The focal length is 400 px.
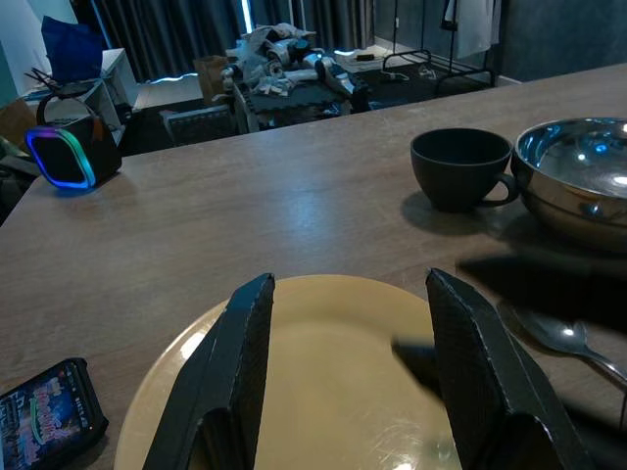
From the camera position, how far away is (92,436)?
0.732ft

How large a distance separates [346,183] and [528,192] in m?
0.198

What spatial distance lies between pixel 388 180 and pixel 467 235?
13.3 centimetres

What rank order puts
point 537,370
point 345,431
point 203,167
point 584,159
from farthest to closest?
point 203,167 → point 584,159 → point 345,431 → point 537,370

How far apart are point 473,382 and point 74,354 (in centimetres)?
30.4

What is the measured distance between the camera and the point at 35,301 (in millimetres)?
349

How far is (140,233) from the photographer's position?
423mm

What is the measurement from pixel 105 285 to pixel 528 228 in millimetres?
376

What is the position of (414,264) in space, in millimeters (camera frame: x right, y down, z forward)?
(78, 24, 333)

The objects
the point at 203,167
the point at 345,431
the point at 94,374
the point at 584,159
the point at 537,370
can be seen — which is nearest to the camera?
the point at 537,370

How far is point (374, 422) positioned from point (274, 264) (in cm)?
16.8

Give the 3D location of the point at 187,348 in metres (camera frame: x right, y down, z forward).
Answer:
(-0.091, 0.077, 0.276)

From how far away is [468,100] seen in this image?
0.672 m

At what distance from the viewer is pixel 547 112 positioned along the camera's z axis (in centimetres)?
58.8

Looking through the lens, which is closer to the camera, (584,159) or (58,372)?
(58,372)

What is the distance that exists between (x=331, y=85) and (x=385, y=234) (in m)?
1.376

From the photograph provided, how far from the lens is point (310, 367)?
0.254 metres

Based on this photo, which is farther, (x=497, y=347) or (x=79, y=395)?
(x=79, y=395)

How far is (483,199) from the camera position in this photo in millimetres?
378

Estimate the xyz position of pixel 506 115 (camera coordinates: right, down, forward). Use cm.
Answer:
(27.5, -18.0, 59.9)

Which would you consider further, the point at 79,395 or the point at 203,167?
the point at 203,167

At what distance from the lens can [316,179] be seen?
1.580 ft

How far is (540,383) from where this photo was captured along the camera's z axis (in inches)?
2.71
